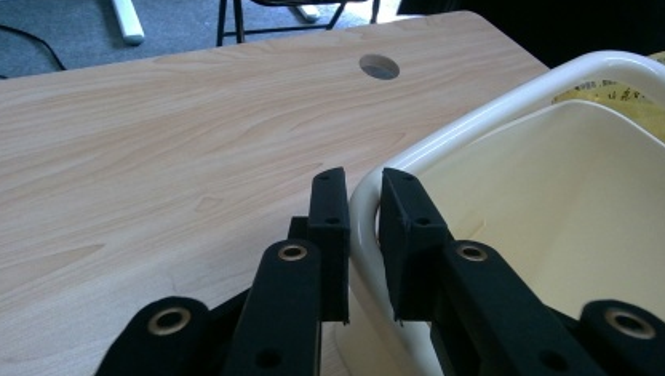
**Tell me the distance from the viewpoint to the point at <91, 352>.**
It's about 7.7 in away.

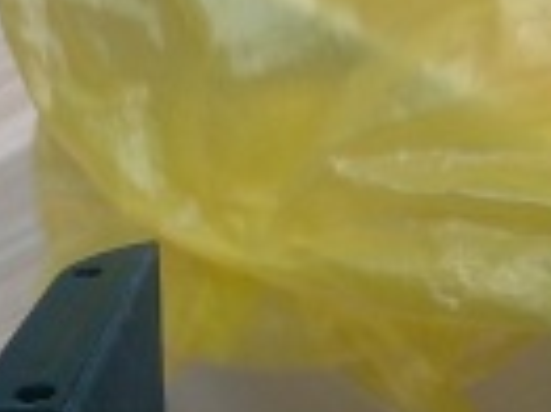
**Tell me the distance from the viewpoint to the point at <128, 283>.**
It's about 3.6 in away.

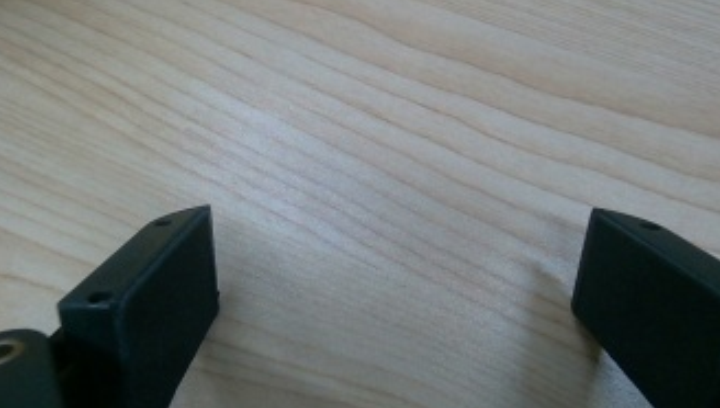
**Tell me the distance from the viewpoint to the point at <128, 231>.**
It's about 4.3 in away.

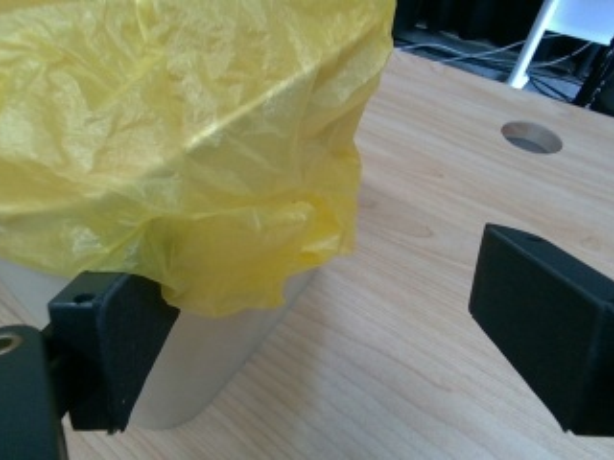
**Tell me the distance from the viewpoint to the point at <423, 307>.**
It's about 9.3 in away.

